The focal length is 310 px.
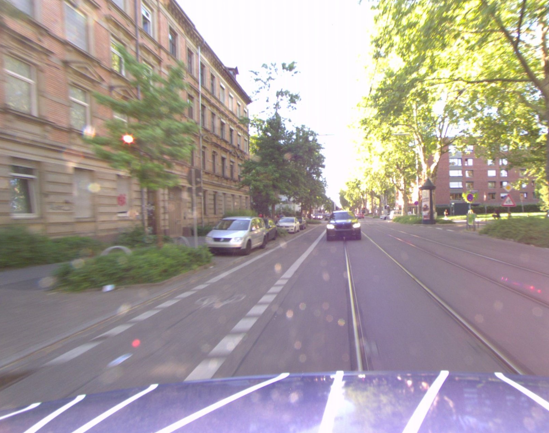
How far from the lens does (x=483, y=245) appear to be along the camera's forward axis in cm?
1237

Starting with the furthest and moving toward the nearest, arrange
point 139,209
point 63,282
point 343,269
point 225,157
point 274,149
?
1. point 225,157
2. point 274,149
3. point 139,209
4. point 343,269
5. point 63,282

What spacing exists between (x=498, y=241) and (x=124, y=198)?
1887 centimetres

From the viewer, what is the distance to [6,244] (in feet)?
33.8

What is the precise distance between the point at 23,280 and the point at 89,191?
697 cm

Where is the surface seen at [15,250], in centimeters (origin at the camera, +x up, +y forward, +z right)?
(-95, 1038, -690)

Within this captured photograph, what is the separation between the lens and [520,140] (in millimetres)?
23456

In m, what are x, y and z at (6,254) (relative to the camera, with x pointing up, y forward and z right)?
(-1.02, 10.15, -6.95)

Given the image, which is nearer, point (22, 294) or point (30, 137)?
point (22, 294)

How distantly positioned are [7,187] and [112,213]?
461cm

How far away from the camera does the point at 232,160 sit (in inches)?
1263

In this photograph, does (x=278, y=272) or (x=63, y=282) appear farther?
(x=278, y=272)

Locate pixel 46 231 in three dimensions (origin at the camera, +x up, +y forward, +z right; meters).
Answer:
(-0.54, 13.42, -7.98)

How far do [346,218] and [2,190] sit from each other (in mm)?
14275

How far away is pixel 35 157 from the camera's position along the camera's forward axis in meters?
13.1

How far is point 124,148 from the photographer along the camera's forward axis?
8.49 meters

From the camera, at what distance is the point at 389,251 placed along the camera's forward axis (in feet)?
37.1

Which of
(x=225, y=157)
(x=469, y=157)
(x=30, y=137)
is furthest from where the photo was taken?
(x=469, y=157)

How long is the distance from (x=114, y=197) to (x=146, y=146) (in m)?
9.29

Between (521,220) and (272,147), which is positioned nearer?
(521,220)

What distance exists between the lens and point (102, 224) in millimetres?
16005

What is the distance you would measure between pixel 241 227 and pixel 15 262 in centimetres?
800

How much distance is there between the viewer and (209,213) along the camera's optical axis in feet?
88.8
